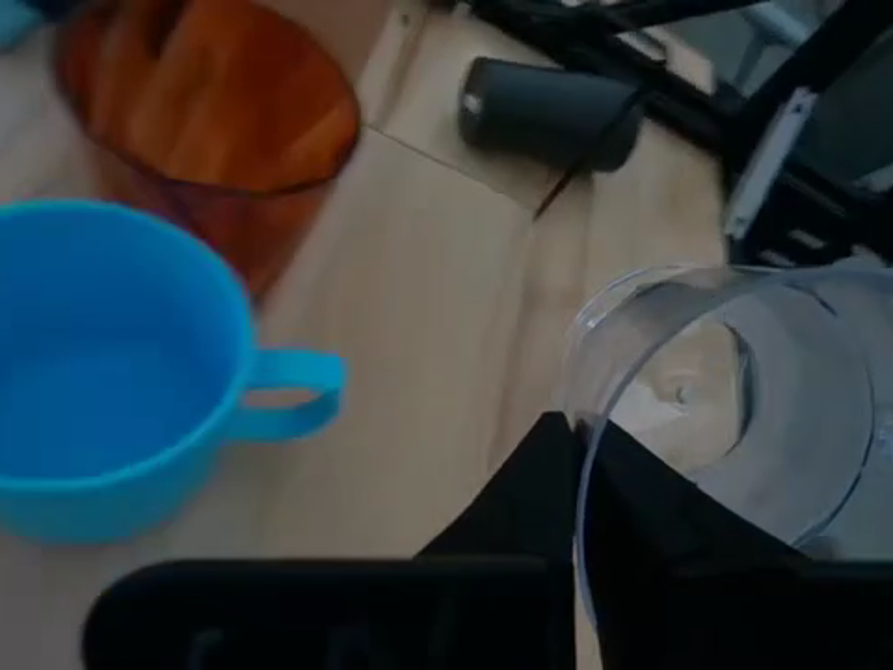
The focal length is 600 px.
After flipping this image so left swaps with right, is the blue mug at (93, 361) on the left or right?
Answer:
right
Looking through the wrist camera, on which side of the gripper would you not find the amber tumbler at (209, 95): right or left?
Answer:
right
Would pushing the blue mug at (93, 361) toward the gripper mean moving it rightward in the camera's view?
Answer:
yes
